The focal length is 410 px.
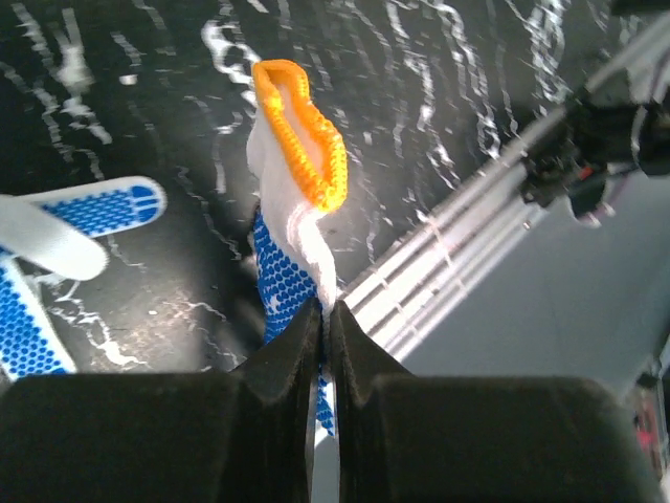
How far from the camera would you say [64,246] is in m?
0.210

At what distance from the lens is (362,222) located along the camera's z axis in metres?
0.321

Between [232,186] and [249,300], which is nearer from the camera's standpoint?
[232,186]

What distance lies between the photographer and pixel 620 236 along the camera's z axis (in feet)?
1.789

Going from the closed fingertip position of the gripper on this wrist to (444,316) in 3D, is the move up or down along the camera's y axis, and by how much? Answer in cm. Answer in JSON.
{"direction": "down", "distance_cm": 4.0}

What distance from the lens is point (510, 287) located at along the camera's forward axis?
1.435 feet

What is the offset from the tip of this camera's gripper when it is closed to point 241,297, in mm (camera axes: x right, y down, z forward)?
(-57, 10, 129)

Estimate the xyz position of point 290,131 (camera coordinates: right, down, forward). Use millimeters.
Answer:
(-11, -36, 120)

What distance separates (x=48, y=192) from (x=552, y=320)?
20.36 inches

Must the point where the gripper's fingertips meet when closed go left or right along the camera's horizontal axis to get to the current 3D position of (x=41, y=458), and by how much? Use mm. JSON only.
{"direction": "left", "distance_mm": 21}

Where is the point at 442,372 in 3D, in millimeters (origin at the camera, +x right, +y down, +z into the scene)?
(113, 115, 402)

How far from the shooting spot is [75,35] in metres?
0.204

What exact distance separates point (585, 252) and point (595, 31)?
0.248 metres

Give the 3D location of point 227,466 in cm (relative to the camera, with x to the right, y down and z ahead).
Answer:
(-0.8, 1.8, 3.5)

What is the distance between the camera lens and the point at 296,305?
5.91 inches

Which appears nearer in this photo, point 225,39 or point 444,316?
point 225,39

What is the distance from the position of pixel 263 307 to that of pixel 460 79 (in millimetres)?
251

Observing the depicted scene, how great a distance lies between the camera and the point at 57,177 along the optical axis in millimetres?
211

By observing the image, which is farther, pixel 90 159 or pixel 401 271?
pixel 401 271

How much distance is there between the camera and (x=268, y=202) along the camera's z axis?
0.464 feet

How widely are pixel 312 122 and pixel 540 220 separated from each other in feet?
1.322

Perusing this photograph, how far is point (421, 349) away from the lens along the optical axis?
1.249ft

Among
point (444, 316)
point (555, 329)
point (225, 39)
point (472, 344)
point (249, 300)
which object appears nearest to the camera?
point (225, 39)

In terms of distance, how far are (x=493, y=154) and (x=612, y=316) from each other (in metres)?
0.367

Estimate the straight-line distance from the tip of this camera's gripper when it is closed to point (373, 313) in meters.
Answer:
0.203

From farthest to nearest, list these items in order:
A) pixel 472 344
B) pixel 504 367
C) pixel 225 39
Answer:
pixel 504 367
pixel 472 344
pixel 225 39

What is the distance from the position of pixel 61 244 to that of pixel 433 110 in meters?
0.283
